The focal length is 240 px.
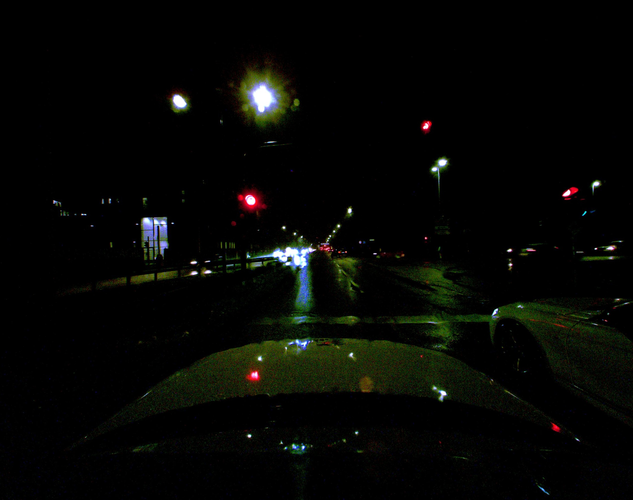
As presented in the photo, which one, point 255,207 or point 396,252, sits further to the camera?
point 396,252

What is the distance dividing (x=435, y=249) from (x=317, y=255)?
23673 millimetres

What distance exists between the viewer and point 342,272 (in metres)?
15.0

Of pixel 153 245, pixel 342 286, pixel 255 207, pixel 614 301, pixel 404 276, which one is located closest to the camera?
pixel 614 301

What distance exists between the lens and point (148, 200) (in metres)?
42.6

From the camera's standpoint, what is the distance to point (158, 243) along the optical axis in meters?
28.4

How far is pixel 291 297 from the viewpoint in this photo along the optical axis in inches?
304

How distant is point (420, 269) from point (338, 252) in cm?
2432

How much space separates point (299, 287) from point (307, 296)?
5.86ft

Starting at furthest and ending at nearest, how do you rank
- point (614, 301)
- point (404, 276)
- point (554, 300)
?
point (404, 276), point (554, 300), point (614, 301)

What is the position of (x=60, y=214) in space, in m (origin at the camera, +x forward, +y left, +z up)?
(2.76, 3.04, 0.39)

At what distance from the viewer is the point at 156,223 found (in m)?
28.4

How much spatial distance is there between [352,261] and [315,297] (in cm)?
1814

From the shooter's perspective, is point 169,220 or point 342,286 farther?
point 169,220

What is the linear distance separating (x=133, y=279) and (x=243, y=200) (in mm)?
5824

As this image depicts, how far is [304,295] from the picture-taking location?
26.6 feet

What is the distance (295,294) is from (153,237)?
1092 inches

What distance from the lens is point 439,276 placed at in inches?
487

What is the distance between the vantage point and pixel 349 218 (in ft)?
223

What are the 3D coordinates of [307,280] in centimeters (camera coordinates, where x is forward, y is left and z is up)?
(1174, 68, -155)

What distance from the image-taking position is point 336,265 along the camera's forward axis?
21064 millimetres

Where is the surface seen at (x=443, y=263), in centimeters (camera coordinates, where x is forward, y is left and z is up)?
(1957, -1010, -124)

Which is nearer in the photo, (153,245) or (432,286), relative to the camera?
(432,286)
